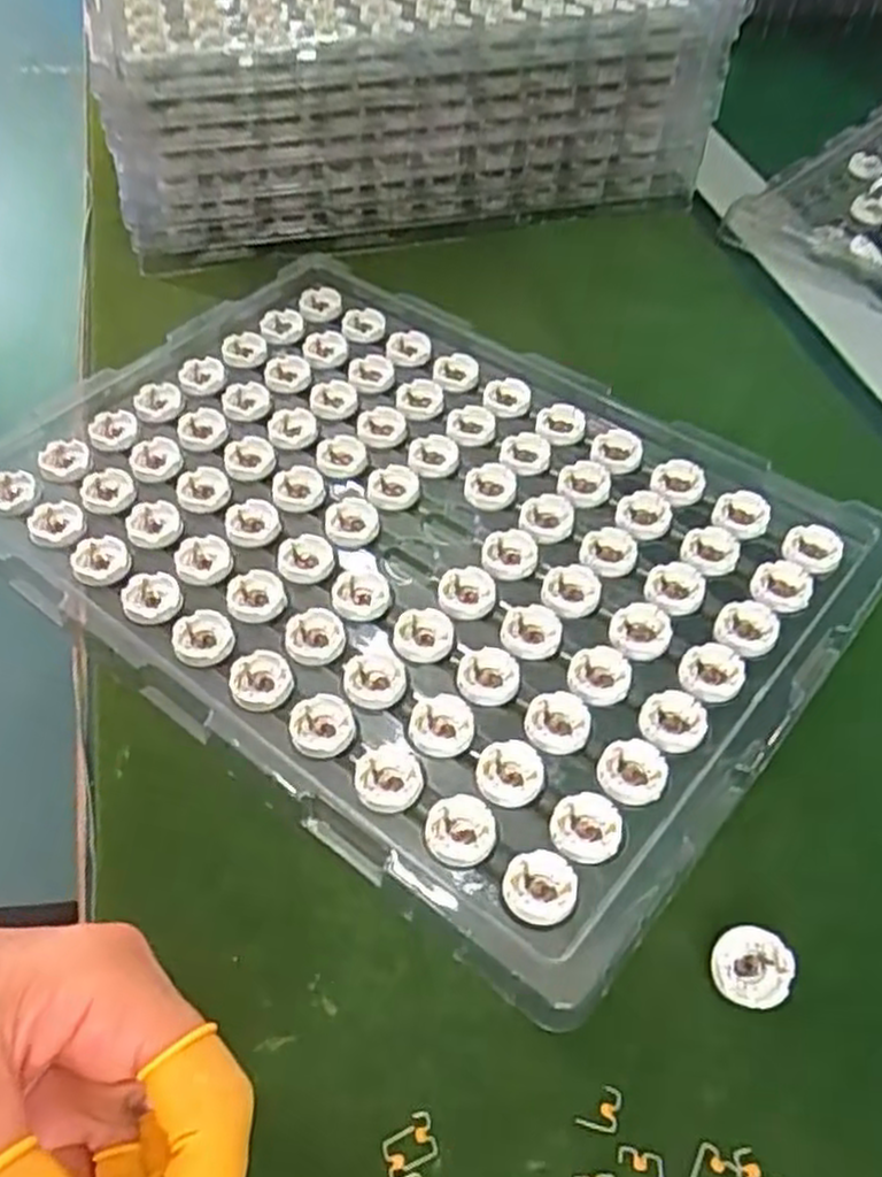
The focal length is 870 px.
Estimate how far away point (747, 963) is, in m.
0.259
